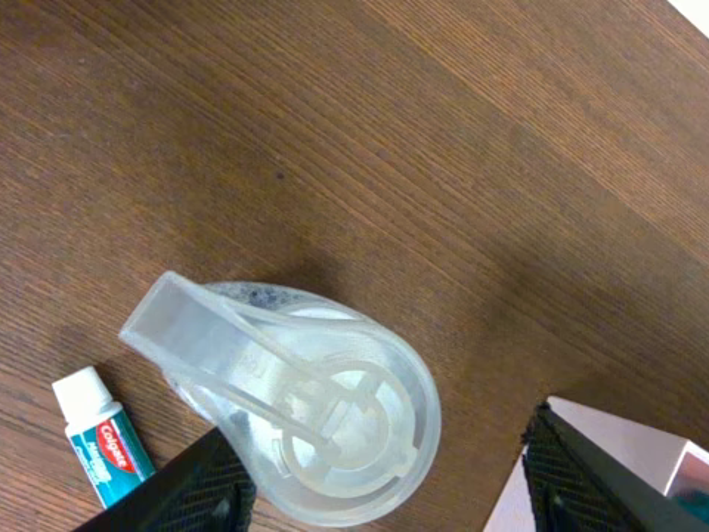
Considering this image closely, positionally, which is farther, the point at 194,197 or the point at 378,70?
the point at 378,70

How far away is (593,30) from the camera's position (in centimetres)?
30.1

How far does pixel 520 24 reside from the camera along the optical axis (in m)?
0.290

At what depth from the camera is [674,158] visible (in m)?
0.307

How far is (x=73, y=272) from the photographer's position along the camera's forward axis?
0.229m

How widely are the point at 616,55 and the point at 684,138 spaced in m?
0.075

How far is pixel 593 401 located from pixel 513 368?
0.059 metres

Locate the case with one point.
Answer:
(315, 407)

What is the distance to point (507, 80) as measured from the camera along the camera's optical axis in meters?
0.284

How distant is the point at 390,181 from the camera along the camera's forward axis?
10.38 inches

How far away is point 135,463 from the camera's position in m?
0.212

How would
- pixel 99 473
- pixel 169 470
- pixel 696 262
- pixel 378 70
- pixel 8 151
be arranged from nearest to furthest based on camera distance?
pixel 169 470, pixel 99 473, pixel 8 151, pixel 378 70, pixel 696 262

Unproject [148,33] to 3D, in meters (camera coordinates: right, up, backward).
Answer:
(-0.101, 0.114, -0.244)

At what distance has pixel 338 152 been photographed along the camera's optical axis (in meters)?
0.259

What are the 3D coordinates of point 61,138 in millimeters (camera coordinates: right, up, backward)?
(-135, 59, -233)

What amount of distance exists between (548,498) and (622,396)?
0.247m

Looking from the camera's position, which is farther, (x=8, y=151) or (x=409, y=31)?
(x=409, y=31)

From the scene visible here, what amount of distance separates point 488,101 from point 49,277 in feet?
0.807
